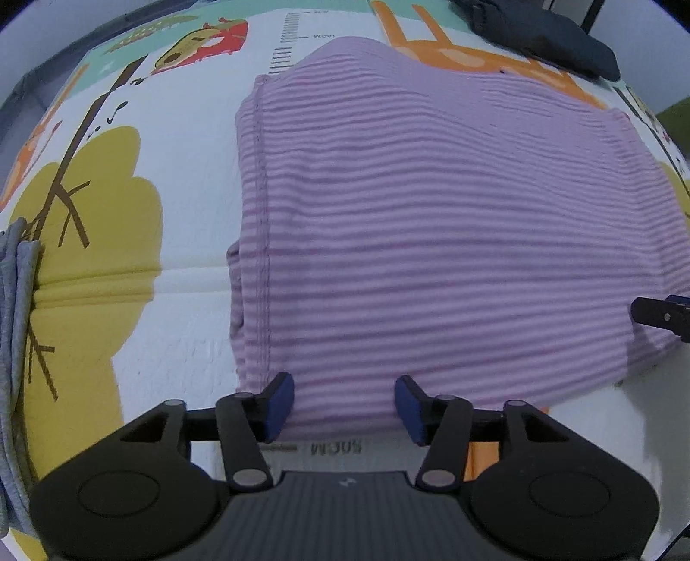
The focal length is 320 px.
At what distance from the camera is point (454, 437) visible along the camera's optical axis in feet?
0.240

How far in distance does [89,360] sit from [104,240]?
3.59 inches

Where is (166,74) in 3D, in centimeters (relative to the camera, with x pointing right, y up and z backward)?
(-20.8, 26.9, -26.0)

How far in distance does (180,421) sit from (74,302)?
18.7 centimetres

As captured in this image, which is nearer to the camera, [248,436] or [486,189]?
[248,436]

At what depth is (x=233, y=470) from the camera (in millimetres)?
60

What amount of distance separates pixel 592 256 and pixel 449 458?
0.205 metres

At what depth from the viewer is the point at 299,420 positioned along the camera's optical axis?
0.479ft

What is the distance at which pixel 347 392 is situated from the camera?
0.151 m

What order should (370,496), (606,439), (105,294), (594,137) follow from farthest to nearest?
(594,137) → (105,294) → (606,439) → (370,496)

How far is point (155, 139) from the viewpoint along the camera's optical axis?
22.2cm

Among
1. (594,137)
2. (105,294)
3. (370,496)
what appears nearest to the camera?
(370,496)

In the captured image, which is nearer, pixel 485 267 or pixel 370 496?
pixel 370 496

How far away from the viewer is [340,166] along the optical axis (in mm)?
177

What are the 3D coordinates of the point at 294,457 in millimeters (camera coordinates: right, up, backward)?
(-26, -77, -151)

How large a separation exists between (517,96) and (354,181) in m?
0.229

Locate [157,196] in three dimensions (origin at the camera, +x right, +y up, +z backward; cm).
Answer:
(-14.0, 8.1, -20.2)

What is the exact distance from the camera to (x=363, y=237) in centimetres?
16.3

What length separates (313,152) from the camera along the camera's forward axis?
0.178 m

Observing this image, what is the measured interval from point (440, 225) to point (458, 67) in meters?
0.248

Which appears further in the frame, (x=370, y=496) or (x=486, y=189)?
(x=486, y=189)

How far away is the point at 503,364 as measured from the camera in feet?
0.515

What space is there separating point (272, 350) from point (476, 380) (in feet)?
0.342
